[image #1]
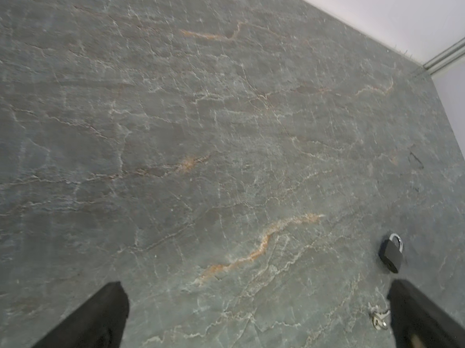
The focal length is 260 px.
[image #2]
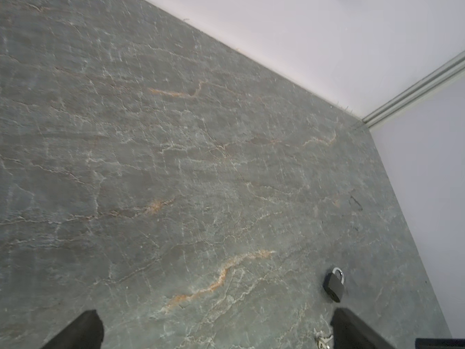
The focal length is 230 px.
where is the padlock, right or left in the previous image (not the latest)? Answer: right
